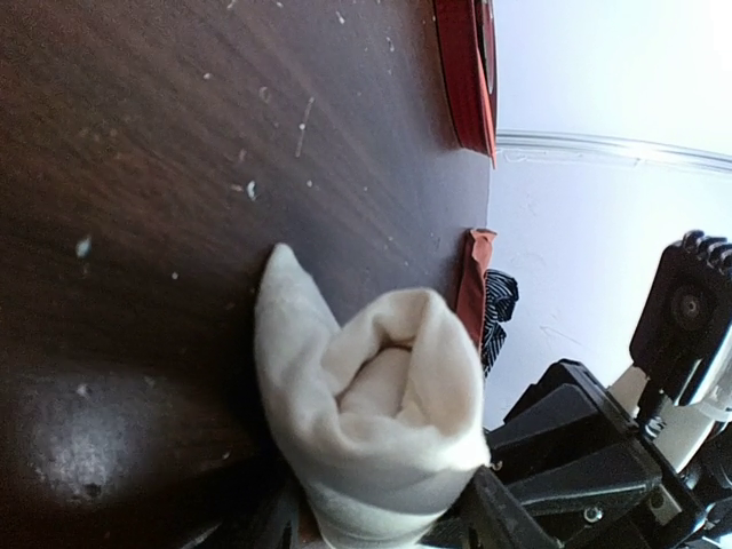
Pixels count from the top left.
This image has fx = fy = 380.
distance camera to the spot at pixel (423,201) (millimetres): 221
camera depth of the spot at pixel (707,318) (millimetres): 90
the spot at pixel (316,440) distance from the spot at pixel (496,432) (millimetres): 75
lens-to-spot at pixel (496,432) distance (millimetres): 117
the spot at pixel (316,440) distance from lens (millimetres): 66
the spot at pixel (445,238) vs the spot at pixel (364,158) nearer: spot at pixel (364,158)
